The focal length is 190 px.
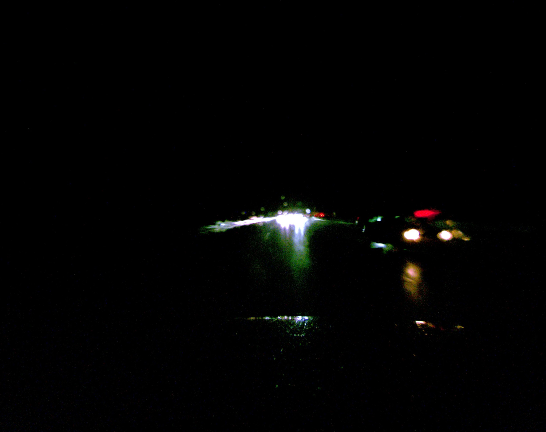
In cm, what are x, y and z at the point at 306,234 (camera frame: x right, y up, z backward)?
(278, -140, -1660)

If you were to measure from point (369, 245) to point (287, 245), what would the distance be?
4228 millimetres

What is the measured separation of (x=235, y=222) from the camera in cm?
2490

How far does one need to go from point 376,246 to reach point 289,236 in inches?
290

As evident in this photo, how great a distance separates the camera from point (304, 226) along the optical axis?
27.6 m

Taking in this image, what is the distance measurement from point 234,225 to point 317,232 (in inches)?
433

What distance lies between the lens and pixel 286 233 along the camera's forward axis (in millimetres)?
17663

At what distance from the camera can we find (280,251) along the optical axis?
9006 millimetres

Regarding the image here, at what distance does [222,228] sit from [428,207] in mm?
55495

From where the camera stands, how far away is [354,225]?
11232 mm

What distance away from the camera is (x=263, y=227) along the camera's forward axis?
89.5 ft

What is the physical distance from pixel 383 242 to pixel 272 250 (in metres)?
5.18

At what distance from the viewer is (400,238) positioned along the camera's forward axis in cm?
867

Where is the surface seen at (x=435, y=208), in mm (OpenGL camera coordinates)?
(41315, 2455, -49227)

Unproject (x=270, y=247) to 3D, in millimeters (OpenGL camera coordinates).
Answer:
(-206, -1570, -10289)

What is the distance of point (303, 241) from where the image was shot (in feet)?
40.3

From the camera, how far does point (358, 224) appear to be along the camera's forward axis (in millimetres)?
11078
